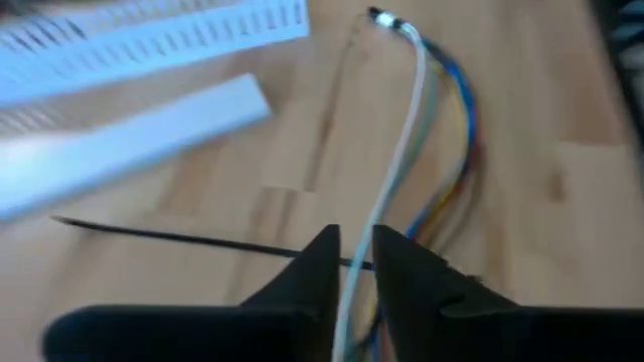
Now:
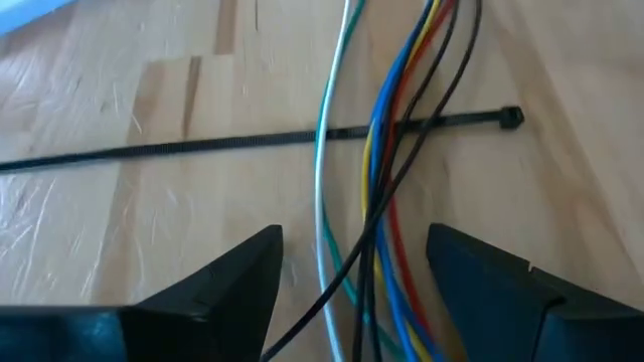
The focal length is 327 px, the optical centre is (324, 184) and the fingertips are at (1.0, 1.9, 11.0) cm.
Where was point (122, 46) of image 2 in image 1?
[250, 172]
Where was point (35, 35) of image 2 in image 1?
[203, 153]
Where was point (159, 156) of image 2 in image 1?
[262, 253]
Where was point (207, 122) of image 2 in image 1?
[294, 238]
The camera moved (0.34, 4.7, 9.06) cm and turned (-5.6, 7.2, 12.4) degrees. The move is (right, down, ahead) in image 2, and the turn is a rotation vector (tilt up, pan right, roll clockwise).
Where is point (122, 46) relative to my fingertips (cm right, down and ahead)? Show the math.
Same point in image 1: (250, 172)
Lens distortion: small
Corrected for the turn = (250, 172) rotated by (5.6, -7.2, -12.4) degrees = (201, 160)
Shift in y = 160 - 46 = 114 px
Pixels from centre = 160 - 184 = -24 px
Depth = (focal length * move down - pixels from centre * move ahead) / shift = (327 * 4.7 - (-24) * 9.06) / 114 = (1536.9 - (-217.44)) / 114 = 1754.34 / 114 = 15.4 cm
Right of the camera: about -9.7 cm
Down from the camera: about -6.6 cm
Offset = (right, down, depth) - fingertips = (-9.7, -6.6, 15.4) - (1.0, 1.9, 11.0) = (-10.7, -8.5, 4.4) cm
Between the fingers? no
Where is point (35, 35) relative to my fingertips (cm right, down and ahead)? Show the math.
Same point in image 1: (203, 153)
Lens distortion: small
Corrected for the turn = (203, 153) rotated by (5.6, -7.2, -12.4) degrees = (145, 151)
Shift in y = 151 - 35 = 116 px
Pixels from centre = 151 - 184 = -33 px
Depth = (focal length * move down - pixels from centre * move ahead) / shift = (327 * 4.7 - (-33) * 9.06) / 116 = (1536.9 - (-298.98)) / 116 = 1835.88 / 116 = 15.8 cm
Right of the camera: about -14.1 cm
Down from the camera: about -7.3 cm
Offset = (right, down, depth) - fingertips = (-14.1, -7.3, 15.8) - (1.0, 1.9, 11.0) = (-15.1, -9.2, 4.8) cm
Between the fingers? no
